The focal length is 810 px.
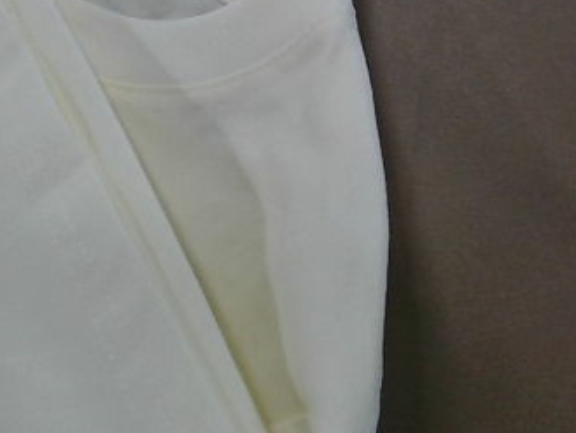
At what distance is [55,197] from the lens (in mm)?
241

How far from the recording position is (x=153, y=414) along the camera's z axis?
22.3 centimetres

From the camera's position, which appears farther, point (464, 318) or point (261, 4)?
point (261, 4)

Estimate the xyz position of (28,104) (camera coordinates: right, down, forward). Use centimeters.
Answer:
(-8.0, -3.5, 24.7)

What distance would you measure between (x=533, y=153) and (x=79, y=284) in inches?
5.15

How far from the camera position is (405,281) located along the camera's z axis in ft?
0.699

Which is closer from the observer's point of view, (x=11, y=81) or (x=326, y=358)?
(x=326, y=358)

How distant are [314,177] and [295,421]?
0.207ft

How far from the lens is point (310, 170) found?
0.722 feet

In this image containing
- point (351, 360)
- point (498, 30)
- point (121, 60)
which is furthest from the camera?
point (121, 60)

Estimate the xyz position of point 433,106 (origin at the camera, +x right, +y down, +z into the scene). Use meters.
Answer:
(0.039, -0.030, 0.217)

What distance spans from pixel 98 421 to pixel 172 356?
28 millimetres

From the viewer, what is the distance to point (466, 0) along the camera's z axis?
21.9 cm

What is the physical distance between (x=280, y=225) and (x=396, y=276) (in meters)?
0.033

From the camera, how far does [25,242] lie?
24.1cm

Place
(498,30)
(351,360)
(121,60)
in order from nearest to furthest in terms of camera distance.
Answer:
(351,360), (498,30), (121,60)

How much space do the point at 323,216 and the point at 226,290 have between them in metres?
0.034

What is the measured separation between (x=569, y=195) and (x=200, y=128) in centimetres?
10.2

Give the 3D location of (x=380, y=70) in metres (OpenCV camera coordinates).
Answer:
(0.026, -0.040, 0.222)

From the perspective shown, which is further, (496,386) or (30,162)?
(30,162)

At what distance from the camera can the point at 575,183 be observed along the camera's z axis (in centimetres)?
20.6

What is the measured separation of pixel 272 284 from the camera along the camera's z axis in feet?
0.718

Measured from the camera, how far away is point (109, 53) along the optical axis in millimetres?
243
